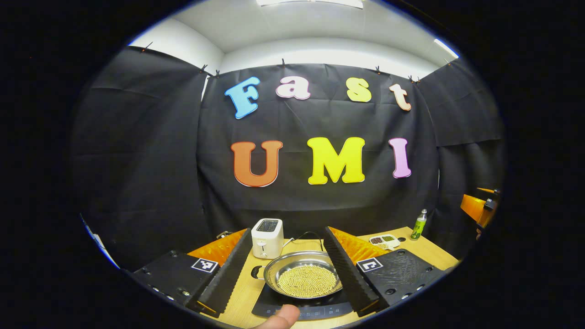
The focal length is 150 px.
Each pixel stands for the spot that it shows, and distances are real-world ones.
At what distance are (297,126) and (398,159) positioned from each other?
741 millimetres

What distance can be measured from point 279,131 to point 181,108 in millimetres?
690

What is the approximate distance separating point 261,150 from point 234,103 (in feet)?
1.461

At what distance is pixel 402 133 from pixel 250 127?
1078mm

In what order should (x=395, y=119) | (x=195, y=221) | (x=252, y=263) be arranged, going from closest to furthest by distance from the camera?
(x=252, y=263) < (x=195, y=221) < (x=395, y=119)

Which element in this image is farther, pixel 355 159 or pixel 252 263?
pixel 355 159

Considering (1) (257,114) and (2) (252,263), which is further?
(1) (257,114)

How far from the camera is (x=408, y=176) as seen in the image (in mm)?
817

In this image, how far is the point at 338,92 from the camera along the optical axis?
86.5cm

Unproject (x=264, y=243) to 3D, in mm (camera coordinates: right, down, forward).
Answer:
(-109, 353, 511)

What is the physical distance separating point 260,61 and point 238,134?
0.979 m

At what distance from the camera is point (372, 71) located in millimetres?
848

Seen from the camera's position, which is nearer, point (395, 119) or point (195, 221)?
point (195, 221)

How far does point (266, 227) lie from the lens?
1.996 ft

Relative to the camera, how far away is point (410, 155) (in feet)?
2.672

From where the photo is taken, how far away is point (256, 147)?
34.50 inches

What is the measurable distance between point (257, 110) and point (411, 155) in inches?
45.77

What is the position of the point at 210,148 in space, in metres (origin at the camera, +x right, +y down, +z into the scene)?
(-0.539, -0.136, 0.868)

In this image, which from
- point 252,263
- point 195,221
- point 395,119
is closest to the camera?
point 252,263

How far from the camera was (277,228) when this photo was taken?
608mm

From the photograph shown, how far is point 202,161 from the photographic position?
0.863 m

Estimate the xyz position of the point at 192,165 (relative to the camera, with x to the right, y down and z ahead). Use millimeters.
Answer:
(-644, -10, 792)

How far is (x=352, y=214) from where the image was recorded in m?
0.828
